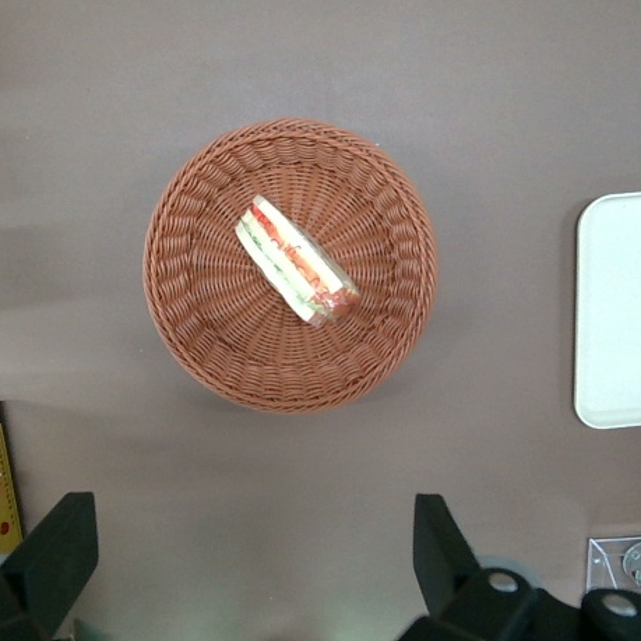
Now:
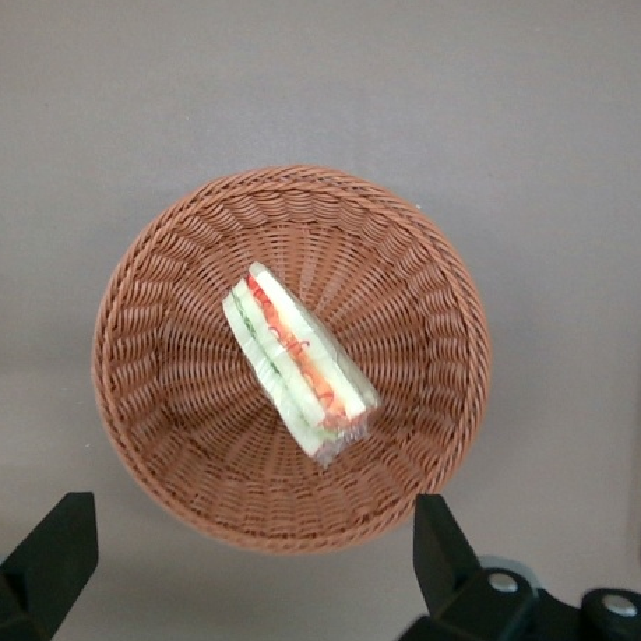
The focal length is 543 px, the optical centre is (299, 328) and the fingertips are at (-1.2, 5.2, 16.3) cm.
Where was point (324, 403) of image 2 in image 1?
[313, 285]
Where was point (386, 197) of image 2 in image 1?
[349, 137]
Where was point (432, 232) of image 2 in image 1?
[385, 160]
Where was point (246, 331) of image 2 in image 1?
[254, 246]
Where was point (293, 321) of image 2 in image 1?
[288, 233]
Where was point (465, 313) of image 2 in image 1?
[415, 220]
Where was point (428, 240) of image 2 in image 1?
[382, 167]
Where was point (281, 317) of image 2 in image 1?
[279, 231]
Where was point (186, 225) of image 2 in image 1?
[204, 171]
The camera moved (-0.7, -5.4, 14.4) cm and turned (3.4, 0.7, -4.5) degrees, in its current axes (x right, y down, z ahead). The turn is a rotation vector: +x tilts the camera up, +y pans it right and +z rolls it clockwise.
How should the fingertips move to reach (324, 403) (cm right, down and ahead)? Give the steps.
Match in image 1: (313, 285)
Lens distortion: small
Without the rotation = (313, 285) rotated by (-3.4, -0.7, 4.5) degrees = (308, 318)
Parallax in y = 318 - 403 = -85 px
Pixels from centre = 318 - 328 = -10 px
Depth = (focal length * move down - pixels from centre * move ahead) / parallax = (543 * (-5.4) - (-10) * 14.4) / (-85) = (-2932.2 - (-144)) / (-85) = -2788.2 / (-85) = 32.8 cm
Right of the camera = (x - centre x) * depth / focal length = (324 - 299) * 32.8 / 543 = 1.5 cm
Down from the camera = (y - centre y) * depth / focal length = (403 - 328) * 32.8 / 543 = 4.5 cm
Offset = (right, down, depth) - fingertips = (1.5, 4.5, 32.8) - (-1.2, 5.2, 16.3) = (2.7, -0.7, 16.5) cm
Between the fingers? no
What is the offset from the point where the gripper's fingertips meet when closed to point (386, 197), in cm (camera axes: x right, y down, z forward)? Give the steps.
Match in image 1: (349, 137)
Lens distortion: small
Without the rotation = (349, 137) rotated by (-3.4, -0.7, 4.5) degrees = (355, 177)
Parallax in x = 355 - 386 = -31 px
Pixels from centre = 355 - 299 = 56 px
Depth = (focal length * move right - pixels from centre * move ahead) / parallax = (543 * (-0.7) - 56 * 14.4) / (-31) = (-380.1 - 806.4) / (-31) = -1186.5 / (-31) = 38.3 cm
Right of the camera = (x - centre x) * depth / focal length = (386 - 299) * 38.3 / 543 = 6.1 cm
Down from the camera = (y - centre y) * depth / focal length = (197 - 328) * 38.3 / 543 = -9.2 cm
Offset = (right, down, depth) - fingertips = (6.1, -9.2, 38.3) - (-1.2, 5.2, 16.3) = (7.3, -14.4, 22.0) cm
Between the fingers? no
